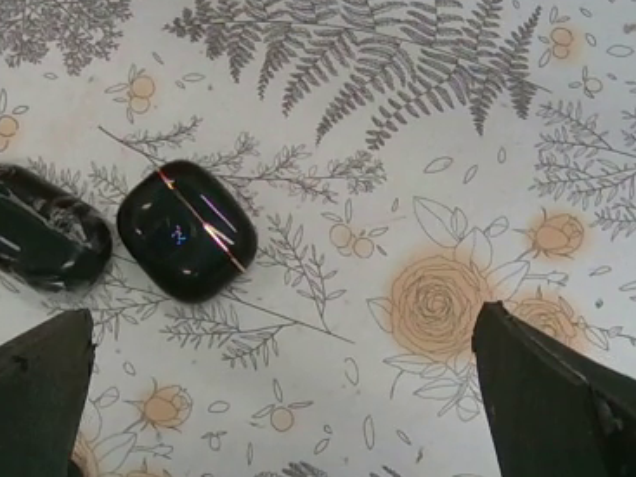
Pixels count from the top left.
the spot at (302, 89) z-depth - 0.287 m
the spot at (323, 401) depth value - 0.271 m
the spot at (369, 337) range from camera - 0.274 m
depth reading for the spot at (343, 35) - 0.289 m
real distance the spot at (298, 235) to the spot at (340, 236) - 0.017 m
